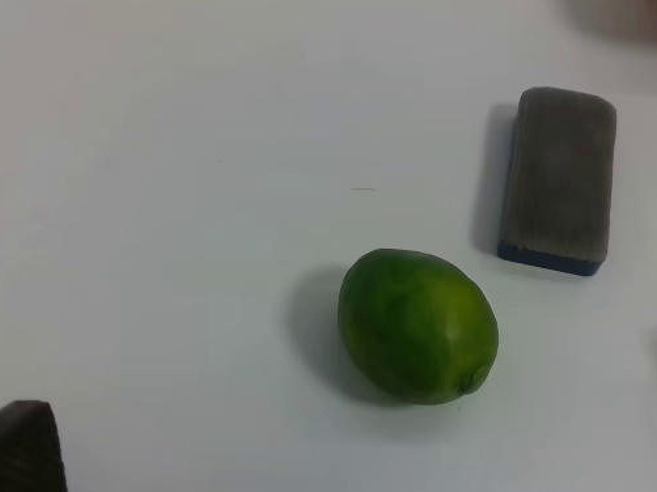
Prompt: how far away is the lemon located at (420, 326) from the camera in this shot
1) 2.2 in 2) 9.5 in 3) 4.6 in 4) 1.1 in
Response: 2) 9.5 in

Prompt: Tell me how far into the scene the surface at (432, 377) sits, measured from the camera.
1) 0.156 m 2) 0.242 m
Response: 2) 0.242 m

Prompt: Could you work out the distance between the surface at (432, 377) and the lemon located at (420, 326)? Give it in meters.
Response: 0.016 m

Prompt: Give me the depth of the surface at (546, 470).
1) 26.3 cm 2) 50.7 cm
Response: 1) 26.3 cm

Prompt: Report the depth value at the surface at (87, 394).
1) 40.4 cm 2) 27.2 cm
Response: 2) 27.2 cm

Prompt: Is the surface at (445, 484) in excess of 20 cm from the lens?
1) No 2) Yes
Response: 2) Yes

